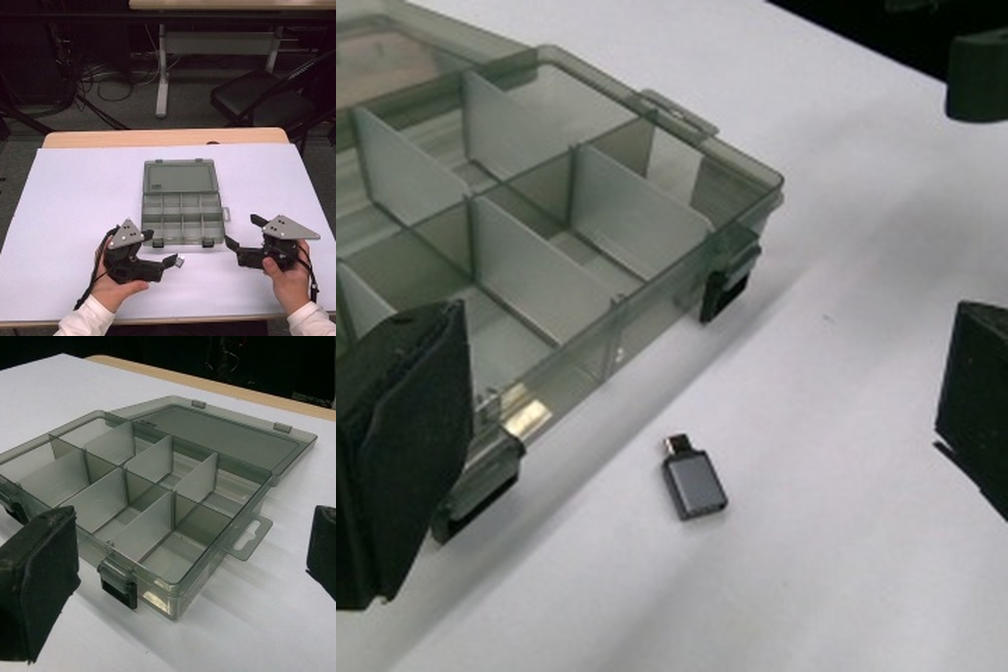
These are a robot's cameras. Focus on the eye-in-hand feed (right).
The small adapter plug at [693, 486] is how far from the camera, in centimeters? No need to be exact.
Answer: 18 cm
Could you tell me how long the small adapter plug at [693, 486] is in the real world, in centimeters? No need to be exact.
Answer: 3 cm
